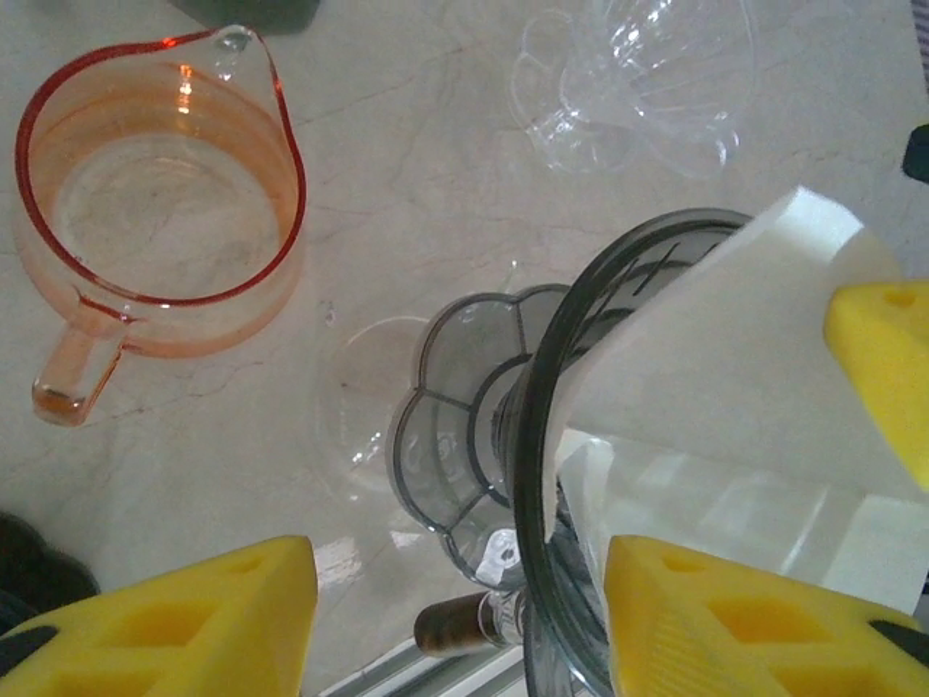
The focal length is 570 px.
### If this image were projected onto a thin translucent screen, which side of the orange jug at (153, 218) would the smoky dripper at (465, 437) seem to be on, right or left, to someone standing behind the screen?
left

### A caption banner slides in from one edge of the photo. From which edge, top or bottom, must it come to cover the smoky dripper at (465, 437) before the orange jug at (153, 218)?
bottom

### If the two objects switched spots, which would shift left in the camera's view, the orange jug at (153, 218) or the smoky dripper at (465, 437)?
the smoky dripper

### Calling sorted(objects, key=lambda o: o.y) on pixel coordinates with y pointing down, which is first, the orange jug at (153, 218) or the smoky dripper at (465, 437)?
the orange jug

